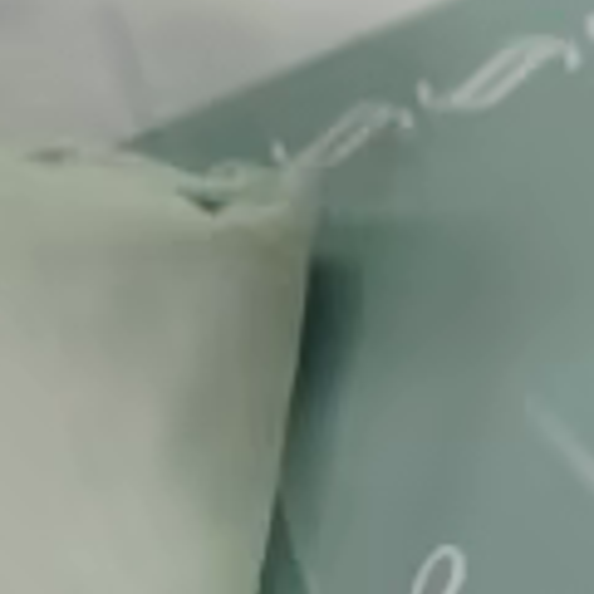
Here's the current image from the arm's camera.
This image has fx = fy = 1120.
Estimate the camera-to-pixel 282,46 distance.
roughly 25.5 cm

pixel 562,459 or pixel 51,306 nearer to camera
pixel 562,459

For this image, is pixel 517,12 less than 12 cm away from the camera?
no

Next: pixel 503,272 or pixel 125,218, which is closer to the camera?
pixel 503,272

